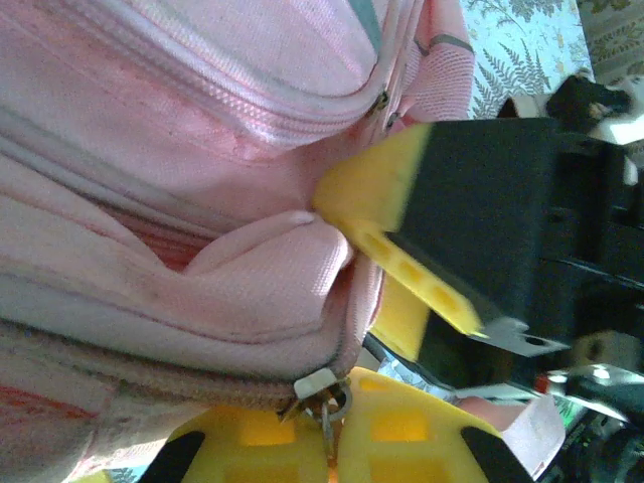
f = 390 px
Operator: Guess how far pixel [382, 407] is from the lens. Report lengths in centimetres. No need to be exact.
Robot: Estimated at 7 cm.
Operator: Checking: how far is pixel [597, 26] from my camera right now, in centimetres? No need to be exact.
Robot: About 55 cm from the camera.
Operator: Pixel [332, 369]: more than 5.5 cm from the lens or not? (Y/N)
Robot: Y.
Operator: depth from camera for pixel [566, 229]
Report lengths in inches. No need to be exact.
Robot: It's 4 in away.
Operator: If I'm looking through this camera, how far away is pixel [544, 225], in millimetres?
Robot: 94 mm from the camera.
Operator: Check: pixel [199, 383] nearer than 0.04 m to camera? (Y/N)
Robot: N.
